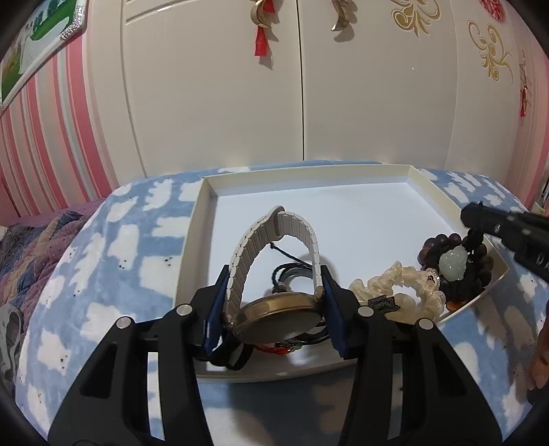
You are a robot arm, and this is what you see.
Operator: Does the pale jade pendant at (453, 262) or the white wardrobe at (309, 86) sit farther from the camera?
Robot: white wardrobe
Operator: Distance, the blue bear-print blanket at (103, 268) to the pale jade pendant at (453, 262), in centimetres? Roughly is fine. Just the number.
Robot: 36
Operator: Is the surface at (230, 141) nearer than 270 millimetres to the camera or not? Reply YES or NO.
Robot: NO
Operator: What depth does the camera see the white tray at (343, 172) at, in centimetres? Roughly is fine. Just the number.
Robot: 29
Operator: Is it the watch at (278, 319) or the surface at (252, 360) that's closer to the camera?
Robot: watch at (278, 319)
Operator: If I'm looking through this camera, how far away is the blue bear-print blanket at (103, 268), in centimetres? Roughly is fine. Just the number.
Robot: 18
